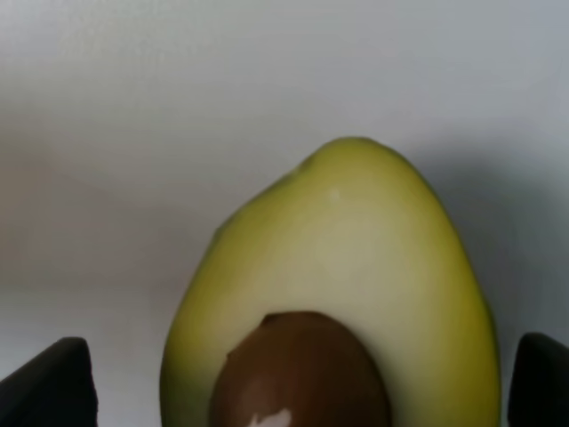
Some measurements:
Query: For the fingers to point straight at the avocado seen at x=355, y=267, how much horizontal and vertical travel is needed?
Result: The offset is 0.9 centimeters right and 2.5 centimeters up.
